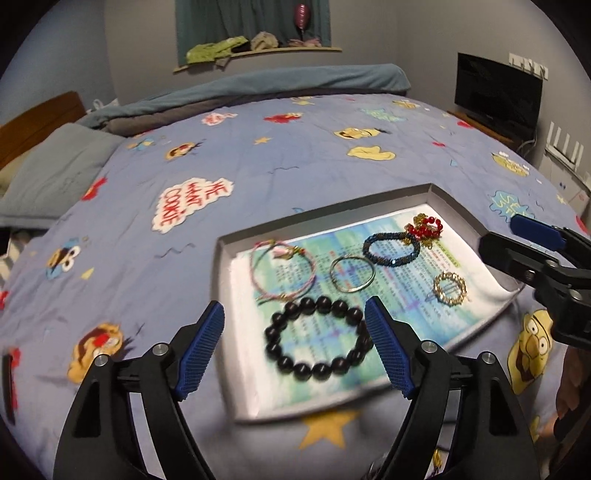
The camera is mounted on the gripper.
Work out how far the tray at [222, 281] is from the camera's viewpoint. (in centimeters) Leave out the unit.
22
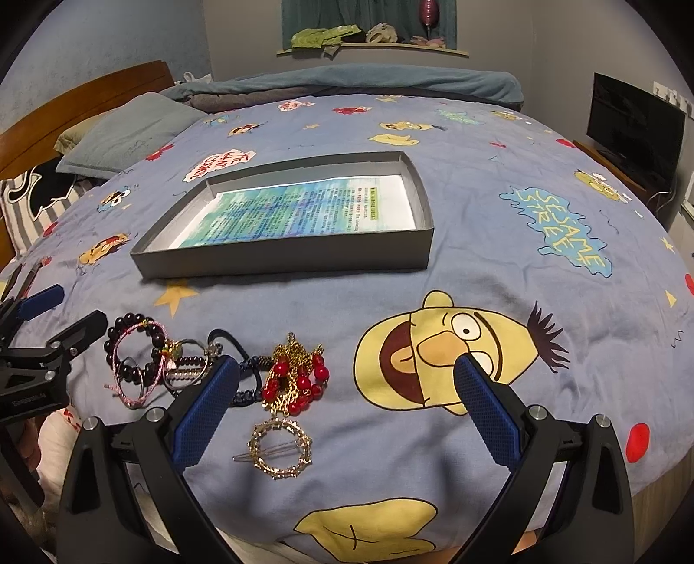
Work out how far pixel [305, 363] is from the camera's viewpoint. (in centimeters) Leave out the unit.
17
